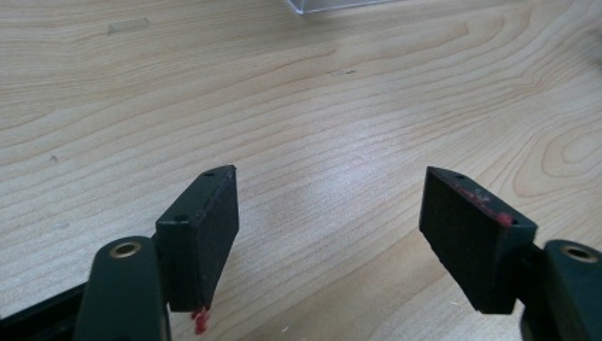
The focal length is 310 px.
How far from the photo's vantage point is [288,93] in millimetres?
170

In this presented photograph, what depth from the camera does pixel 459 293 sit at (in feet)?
0.407

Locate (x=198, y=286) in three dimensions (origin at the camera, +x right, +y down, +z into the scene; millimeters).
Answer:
(-23, 26, 70)

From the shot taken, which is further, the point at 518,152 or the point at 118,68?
the point at 518,152

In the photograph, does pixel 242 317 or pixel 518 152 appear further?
pixel 518 152

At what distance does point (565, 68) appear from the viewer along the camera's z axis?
244 millimetres

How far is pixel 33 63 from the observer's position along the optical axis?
148 millimetres

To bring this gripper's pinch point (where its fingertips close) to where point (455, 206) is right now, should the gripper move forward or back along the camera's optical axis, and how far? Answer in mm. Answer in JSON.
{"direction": "back", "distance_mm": 30}

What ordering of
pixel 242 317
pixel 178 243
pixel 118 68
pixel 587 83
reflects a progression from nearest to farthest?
pixel 178 243, pixel 242 317, pixel 118 68, pixel 587 83

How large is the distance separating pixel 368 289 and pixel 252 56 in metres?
0.141

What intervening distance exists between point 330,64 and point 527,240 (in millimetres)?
152

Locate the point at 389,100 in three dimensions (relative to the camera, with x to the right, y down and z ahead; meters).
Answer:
(0.053, -0.042, 0.183)

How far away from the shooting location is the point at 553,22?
29.0 centimetres

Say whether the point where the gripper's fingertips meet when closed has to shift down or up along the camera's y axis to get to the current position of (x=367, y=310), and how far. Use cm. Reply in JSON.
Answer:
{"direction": "down", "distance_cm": 4.4}

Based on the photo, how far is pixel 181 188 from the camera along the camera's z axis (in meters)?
0.127

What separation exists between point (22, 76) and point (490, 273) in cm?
20.0

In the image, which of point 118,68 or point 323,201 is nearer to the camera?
point 323,201

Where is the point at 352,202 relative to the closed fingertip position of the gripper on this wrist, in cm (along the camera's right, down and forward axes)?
(1.4, 0.7, 2.5)

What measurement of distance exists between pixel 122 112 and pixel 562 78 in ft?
0.988

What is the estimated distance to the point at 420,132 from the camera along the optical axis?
0.172m

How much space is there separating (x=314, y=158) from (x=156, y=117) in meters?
0.077

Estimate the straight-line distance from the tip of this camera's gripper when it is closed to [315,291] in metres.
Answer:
0.038

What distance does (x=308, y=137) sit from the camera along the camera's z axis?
15.5 centimetres

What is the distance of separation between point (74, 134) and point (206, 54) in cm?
7.9

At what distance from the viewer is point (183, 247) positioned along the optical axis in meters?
0.067

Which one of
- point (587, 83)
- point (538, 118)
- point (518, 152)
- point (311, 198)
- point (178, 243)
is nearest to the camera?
point (178, 243)

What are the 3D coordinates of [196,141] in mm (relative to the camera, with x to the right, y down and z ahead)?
(-48, -14, 141)
